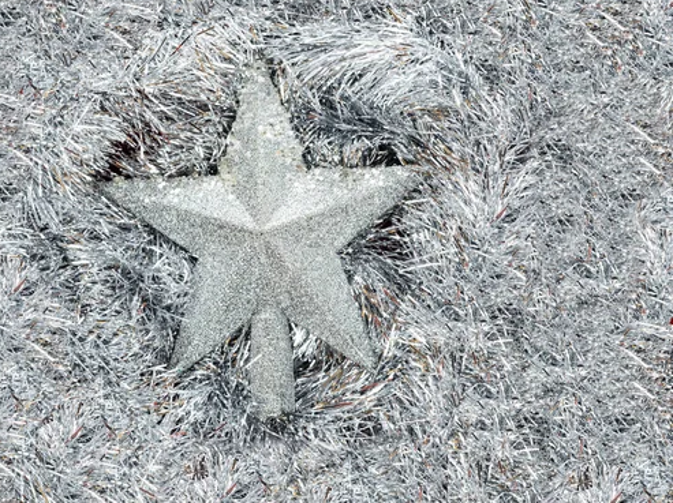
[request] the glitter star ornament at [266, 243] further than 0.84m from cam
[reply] nope
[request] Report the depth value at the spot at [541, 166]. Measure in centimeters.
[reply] 58.9cm
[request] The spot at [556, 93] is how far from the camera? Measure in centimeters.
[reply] 59.1cm
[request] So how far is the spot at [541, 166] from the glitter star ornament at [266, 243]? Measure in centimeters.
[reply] 17.6cm
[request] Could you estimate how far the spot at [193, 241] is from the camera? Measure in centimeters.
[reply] 55.9cm
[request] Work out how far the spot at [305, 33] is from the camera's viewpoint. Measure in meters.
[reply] 0.581m
